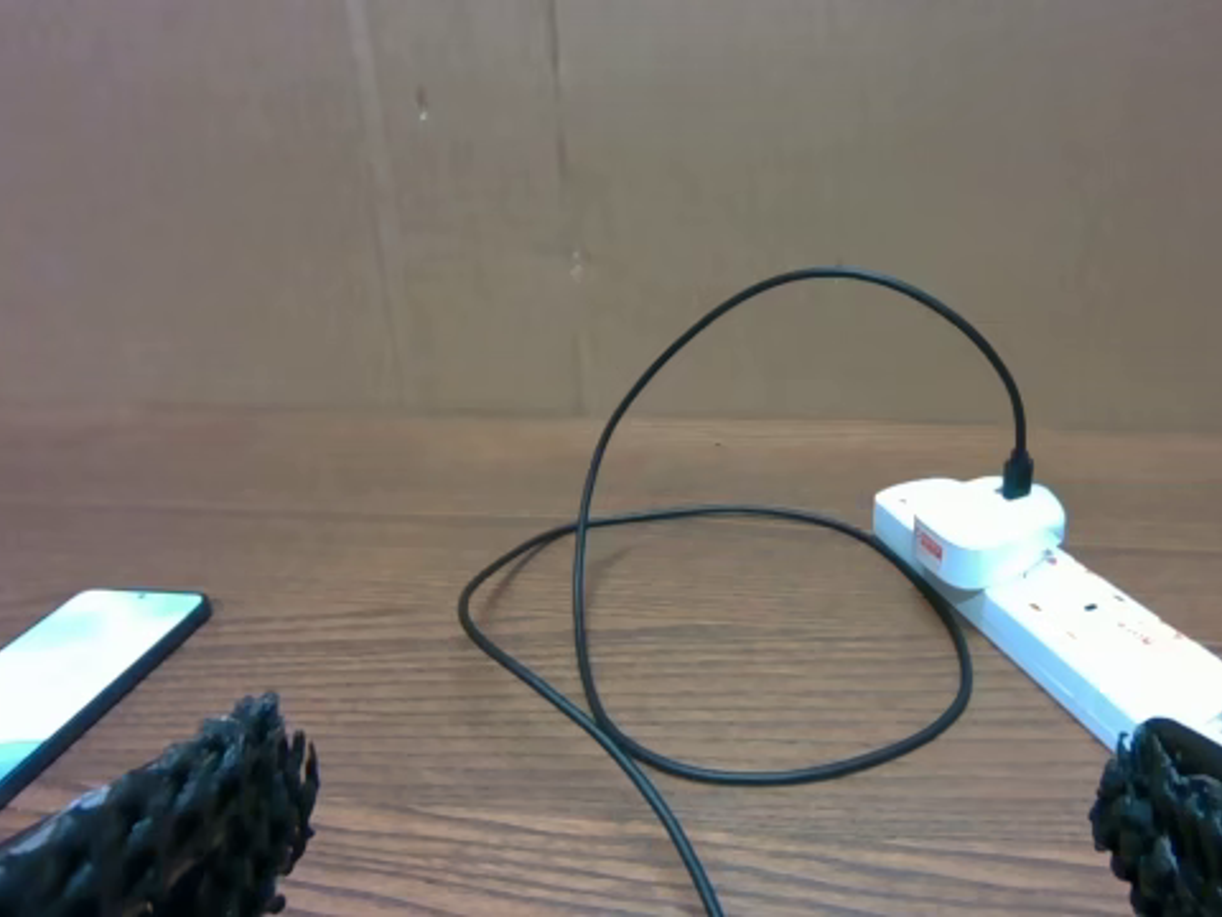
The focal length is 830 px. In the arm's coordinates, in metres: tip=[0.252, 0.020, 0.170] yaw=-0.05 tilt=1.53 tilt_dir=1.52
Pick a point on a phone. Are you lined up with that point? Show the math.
Phone: at (1, 724)
Spot straight below the gripper: below the image
Error right in the image ≈ -0.307 m
Error up in the image ≈ 0.184 m
Image right, in the arm's axes = (cos(yaw), sin(yaw)) = (cos(-0.05), sin(-0.05)) = (0.999, -0.050)
Image up, in the arm's axes = (-sin(yaw), cos(yaw)) = (0.050, 0.999)
Move = error right · image right + error up · image up = -0.307 · (0.999, -0.050) + 0.184 · (0.050, 0.999) = (-0.297, 0.199) m
Goal = tip + move = (0.252, 0.020) + (-0.297, 0.199) = (-0.045, 0.219) m
Length of the move = √((-0.297)² + 0.199²) = 0.358 m
Lined up (within 0.02 m)? 0.358 ≥ 0.02, so no
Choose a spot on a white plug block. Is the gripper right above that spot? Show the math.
White plug block: at (1116, 663)
Spot straight below the gripper: below the image
Error right in the image ≈ 0.157 m
Error up in the image ≈ 0.195 m
Image right, in the arm's axes = (cos(yaw), sin(yaw)) = (cos(-0.05), sin(-0.05)) = (0.999, -0.050)
Image up, in the arm's axes = (-sin(yaw), cos(yaw)) = (0.050, 0.999)
Move = error right · image right + error up · image up = 0.157 · (0.999, -0.050) + 0.195 · (0.050, 0.999) = (0.167, 0.187) m
Goal = tip + move = (0.252, 0.020) + (0.167, 0.187) = (0.419, 0.207) m
Length of the move = √(0.167² + 0.187²) = 0.251 m
Lined up (within 0.02 m)? 0.251 ≥ 0.02, so no
